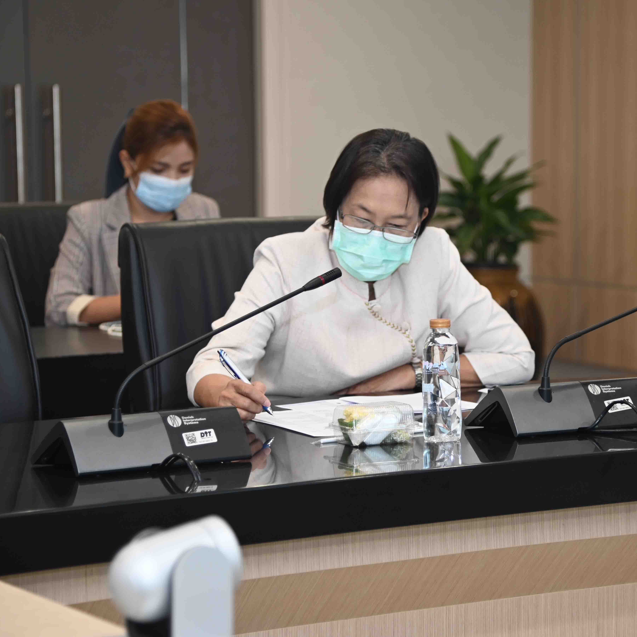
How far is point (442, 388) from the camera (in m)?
3.664
